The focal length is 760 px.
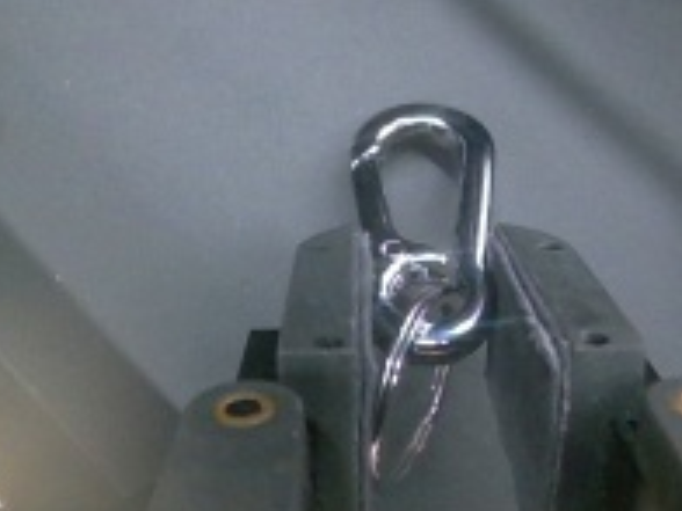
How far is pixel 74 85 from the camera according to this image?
0.14 m

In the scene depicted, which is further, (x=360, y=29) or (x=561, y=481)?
(x=360, y=29)

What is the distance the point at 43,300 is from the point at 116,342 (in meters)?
0.01

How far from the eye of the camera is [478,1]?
0.14 meters

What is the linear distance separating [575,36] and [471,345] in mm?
68

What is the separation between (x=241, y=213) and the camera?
0.444 feet

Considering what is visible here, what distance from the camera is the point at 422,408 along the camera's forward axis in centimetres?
13.3

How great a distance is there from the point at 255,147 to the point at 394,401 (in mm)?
51

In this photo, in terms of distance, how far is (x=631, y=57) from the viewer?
0.445ft

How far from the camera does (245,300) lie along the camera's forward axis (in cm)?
13.4

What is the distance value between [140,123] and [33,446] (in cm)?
6.0

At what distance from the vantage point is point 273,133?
0.14 metres

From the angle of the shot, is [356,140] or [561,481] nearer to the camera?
[561,481]

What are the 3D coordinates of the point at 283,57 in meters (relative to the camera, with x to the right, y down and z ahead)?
(-0.010, -0.036, 0.136)

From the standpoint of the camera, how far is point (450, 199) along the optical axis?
0.12 m

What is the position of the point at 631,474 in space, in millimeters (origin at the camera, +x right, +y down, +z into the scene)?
(28, 21, 72)
